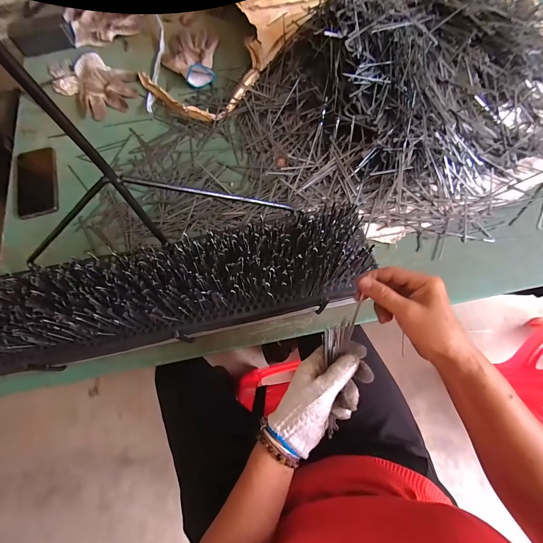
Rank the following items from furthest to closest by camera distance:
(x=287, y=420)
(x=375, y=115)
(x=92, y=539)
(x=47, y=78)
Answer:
1. (x=92, y=539)
2. (x=47, y=78)
3. (x=375, y=115)
4. (x=287, y=420)

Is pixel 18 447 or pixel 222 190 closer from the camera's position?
pixel 222 190

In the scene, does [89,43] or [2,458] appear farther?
[2,458]

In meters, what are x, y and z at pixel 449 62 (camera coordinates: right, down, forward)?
(0.359, -0.422, 0.558)

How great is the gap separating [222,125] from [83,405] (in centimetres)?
107.5

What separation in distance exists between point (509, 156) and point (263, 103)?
531 millimetres

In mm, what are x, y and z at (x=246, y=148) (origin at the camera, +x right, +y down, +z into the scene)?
(-53, -264, 592)

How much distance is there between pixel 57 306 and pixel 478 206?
0.725 metres

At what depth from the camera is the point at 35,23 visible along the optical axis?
69.7 cm

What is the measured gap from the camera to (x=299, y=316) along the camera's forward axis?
0.474 m

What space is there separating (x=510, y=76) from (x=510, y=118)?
8.0 cm

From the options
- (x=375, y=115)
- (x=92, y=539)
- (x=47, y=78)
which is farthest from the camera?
(x=92, y=539)

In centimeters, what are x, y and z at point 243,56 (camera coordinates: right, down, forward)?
(-7.0, -53.6, 69.1)

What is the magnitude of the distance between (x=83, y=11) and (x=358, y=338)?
3.515 ft

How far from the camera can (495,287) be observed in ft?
1.640

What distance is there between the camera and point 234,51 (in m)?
0.692

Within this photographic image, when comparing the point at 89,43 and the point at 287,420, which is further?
the point at 89,43

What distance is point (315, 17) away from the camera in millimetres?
604

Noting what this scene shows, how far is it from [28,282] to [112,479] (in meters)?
0.920

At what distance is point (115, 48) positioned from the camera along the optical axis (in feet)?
2.370

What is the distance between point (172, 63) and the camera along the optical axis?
0.673 metres

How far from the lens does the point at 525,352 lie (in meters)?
0.920

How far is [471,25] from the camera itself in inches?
20.78
